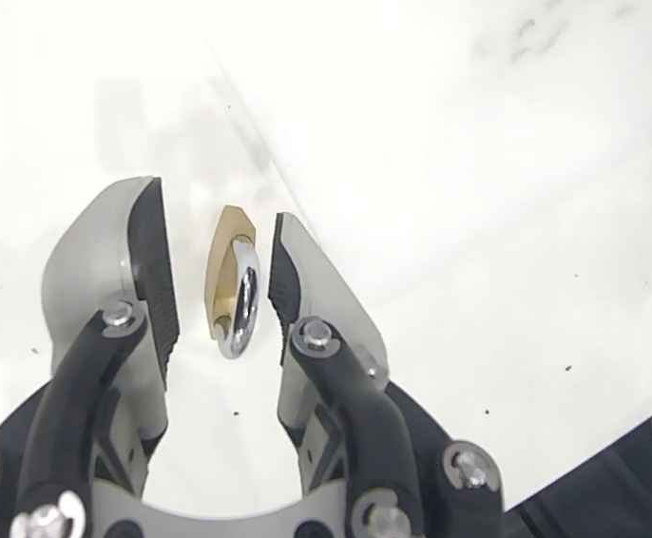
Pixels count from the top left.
So how far away from us is the point at (514, 185) in this picture? I need it in cm. 21.5 centimeters
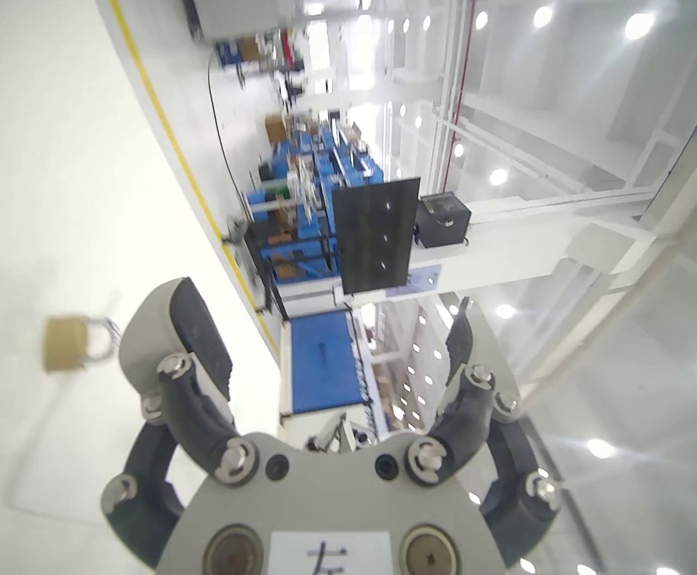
So how far away from us is the point at (457, 167) in this picture? I need it in cm. 540.9 centimeters
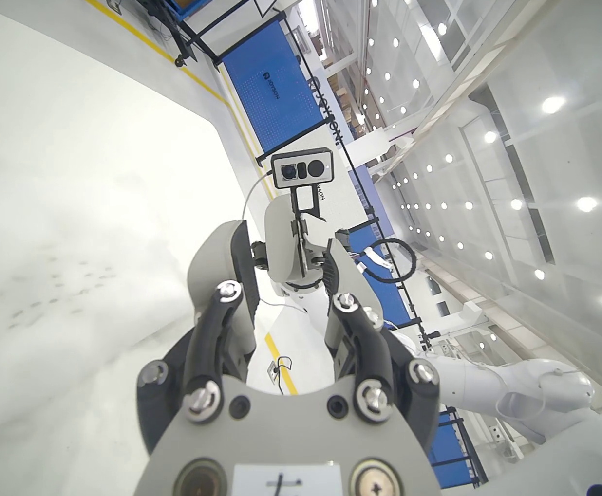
So how far away from us is the point at (525, 165) in this picture? I need it in cm. 351.5 centimeters
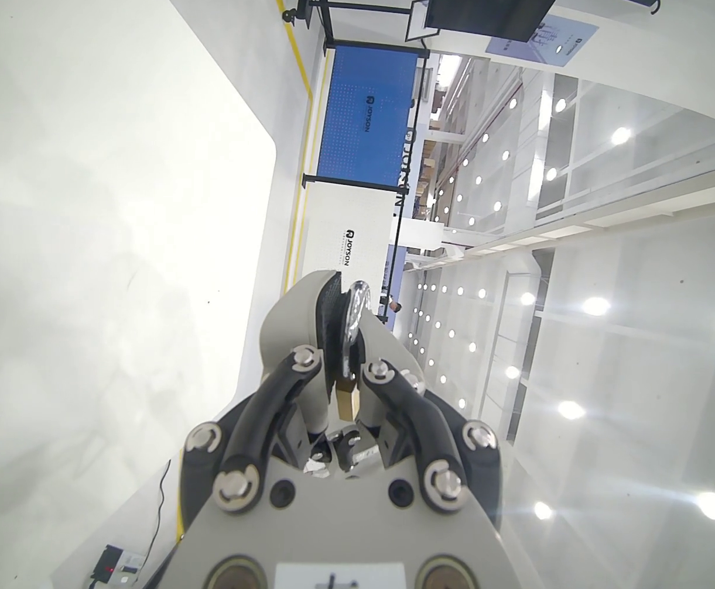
So how far away from us is the point at (105, 142) in this picture? I need it in cm. 22.8 centimeters
